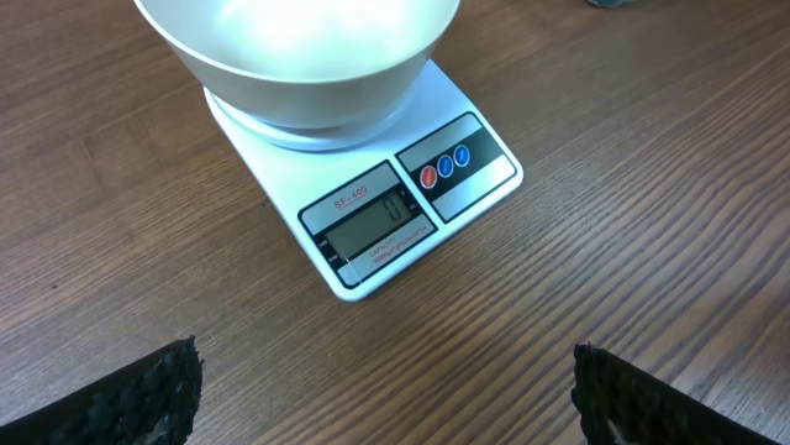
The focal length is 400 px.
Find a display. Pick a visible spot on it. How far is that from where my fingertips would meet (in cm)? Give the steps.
Where the fingertips would meet: at (392, 365), depth ~ 9.5 cm
Display: at (385, 214), depth ~ 24.6 cm
Forward = object depth - fingertip depth = 24.6 - 9.5 = 15.1 cm
Right of the fingertips ~ -0.6 cm
Down from the fingertips ~ -3.9 cm
Distance = sqrt(forward**2 + right**2 + down**2) = sqrt(15.1**2 + (-0.6)**2 + (-3.9)**2) = 15.6 cm
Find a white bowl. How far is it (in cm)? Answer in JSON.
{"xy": [311, 62], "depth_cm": 25.8}
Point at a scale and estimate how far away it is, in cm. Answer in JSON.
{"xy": [421, 167], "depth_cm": 25.9}
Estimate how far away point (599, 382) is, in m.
0.089
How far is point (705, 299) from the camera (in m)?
0.274
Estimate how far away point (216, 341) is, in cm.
22.6
